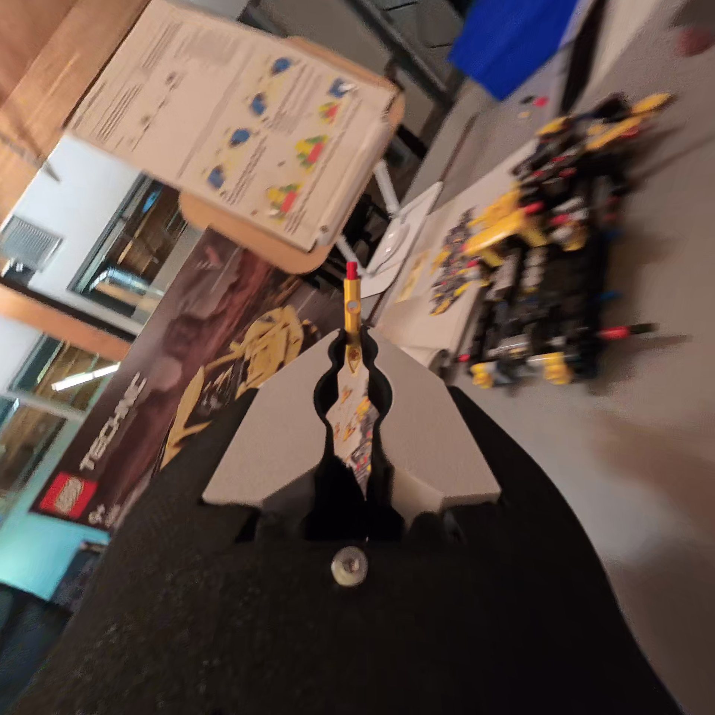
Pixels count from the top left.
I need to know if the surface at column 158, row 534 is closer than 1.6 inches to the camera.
No.

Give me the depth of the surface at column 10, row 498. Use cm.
~321.5 centimetres.

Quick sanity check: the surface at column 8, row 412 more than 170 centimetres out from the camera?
Yes.

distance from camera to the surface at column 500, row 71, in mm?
~423 millimetres.

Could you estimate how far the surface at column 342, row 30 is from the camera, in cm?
~375.9 centimetres.

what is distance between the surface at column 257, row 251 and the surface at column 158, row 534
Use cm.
~44.1 centimetres.

